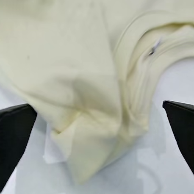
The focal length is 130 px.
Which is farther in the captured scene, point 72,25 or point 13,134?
point 72,25

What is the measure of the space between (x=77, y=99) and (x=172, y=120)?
68mm

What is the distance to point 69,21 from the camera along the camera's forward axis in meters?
0.117

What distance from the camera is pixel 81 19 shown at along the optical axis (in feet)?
0.386

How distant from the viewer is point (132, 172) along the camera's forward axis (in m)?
0.107

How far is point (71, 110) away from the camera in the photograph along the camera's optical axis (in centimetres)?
9.4

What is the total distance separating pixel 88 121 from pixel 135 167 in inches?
2.48

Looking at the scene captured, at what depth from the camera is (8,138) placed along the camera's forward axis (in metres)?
0.073

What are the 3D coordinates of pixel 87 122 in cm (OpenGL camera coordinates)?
(-0.6, -1.8, -8.8)

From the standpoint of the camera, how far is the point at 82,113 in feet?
0.310

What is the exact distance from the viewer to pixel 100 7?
0.398ft

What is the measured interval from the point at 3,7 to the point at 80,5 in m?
0.061

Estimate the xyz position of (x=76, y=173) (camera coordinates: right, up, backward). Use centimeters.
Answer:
(-1.4, -5.4, -9.0)

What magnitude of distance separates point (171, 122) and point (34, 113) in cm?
9.1

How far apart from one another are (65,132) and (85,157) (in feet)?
0.072

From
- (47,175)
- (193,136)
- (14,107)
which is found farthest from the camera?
(47,175)

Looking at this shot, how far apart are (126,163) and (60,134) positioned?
61mm

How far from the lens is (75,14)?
11.8 cm

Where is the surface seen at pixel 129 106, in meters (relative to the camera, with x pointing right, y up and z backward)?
(0.027, -0.008, -0.105)

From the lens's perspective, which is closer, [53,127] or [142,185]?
[53,127]

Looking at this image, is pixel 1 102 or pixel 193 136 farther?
pixel 1 102

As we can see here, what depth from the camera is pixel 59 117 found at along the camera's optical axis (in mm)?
90

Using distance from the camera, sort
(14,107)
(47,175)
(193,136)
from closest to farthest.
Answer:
(193,136) → (14,107) → (47,175)
